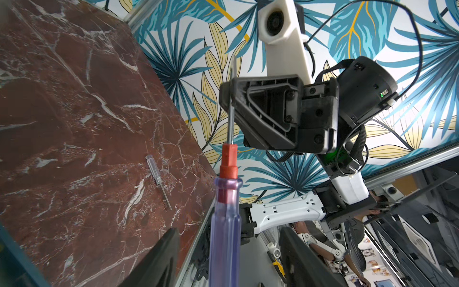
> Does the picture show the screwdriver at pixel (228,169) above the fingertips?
Yes.
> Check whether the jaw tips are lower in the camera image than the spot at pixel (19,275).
No.
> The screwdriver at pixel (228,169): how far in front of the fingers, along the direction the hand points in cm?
Approx. 1.8 cm.
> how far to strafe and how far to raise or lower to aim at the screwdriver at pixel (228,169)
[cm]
0.1 cm left and 3.0 cm up.
